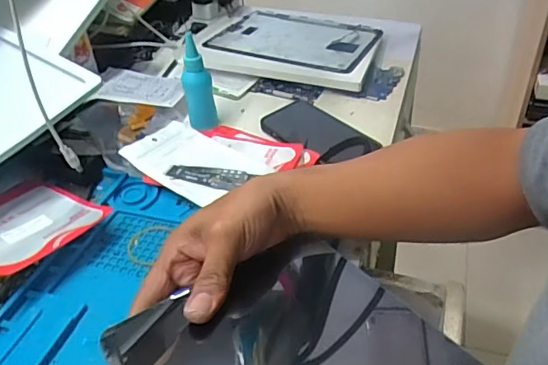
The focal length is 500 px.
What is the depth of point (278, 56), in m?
0.771
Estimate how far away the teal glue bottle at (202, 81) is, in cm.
60.4
